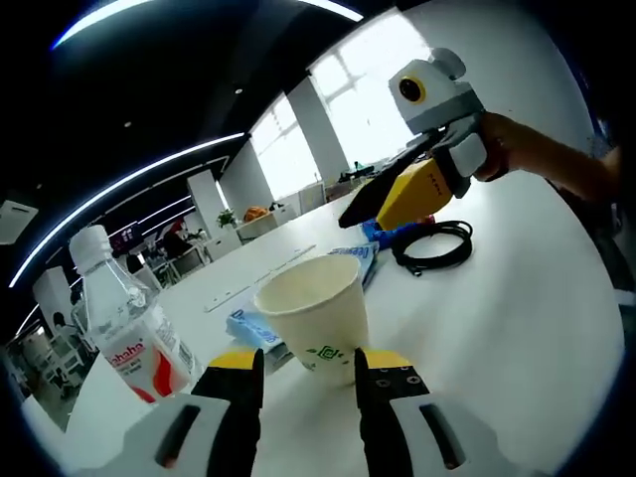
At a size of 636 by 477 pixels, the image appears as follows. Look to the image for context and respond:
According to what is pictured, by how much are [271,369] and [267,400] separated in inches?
1.51

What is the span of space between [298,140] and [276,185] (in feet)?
4.447

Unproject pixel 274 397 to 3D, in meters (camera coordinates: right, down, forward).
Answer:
(-0.034, 0.121, 0.141)

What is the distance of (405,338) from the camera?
0.152 metres

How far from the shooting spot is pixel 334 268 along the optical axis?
0.142 meters

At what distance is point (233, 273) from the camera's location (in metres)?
0.556

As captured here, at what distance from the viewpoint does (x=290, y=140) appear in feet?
12.310

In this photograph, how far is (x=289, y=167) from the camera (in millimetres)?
4104

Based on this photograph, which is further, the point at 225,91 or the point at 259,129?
the point at 259,129

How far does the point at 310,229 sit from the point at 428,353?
60.2cm

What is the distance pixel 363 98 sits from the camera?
2.314m

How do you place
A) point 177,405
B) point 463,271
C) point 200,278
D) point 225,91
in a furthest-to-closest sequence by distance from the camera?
point 225,91 → point 200,278 → point 463,271 → point 177,405

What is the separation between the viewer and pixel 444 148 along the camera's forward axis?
95 mm

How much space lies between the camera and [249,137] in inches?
182.43

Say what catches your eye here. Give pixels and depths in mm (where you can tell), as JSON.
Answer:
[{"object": "white table", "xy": [517, 338]}, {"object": "white paper cup", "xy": [318, 318], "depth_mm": 99}, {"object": "clear water bottle", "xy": [124, 328]}, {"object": "coiled black cable", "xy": [437, 248]}]

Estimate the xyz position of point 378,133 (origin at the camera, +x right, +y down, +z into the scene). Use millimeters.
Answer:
(854, -1598, 2479)

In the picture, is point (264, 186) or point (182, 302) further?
point (264, 186)

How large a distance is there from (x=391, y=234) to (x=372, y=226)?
0.140 feet
